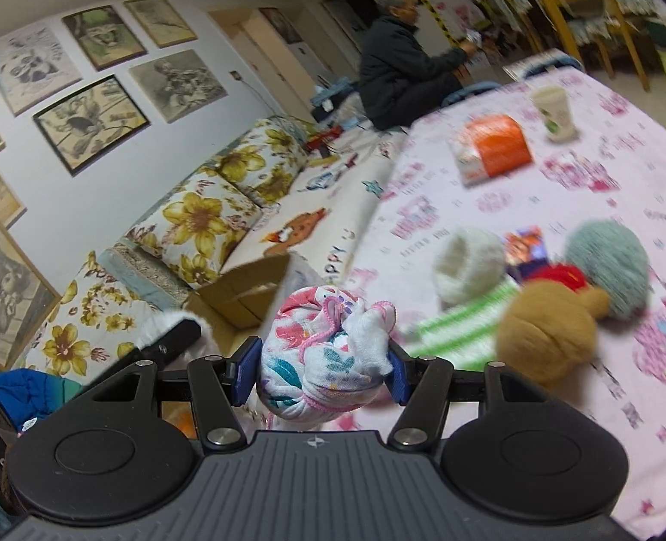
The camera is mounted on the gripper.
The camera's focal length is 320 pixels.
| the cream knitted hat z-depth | 8.7in |
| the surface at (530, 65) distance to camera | 24.7in |
